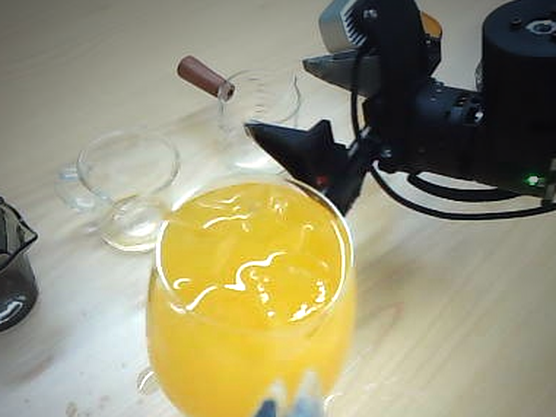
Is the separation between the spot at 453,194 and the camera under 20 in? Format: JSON {"estimate": true}
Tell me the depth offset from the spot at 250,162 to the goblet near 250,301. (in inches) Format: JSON {"estimate_in": -11.7}
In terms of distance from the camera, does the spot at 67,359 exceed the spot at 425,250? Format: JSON {"estimate": false}
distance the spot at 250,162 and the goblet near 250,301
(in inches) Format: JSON {"estimate_in": 12.0}
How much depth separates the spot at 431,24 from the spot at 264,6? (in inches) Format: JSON {"estimate_in": 3.8}
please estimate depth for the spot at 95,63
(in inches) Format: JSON {"estimate_in": 22.5}
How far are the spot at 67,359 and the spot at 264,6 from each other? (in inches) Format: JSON {"estimate_in": 15.2}
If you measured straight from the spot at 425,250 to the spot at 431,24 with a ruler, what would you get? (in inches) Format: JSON {"estimate_in": 8.0}
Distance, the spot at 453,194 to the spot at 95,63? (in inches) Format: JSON {"estimate_in": 12.9}
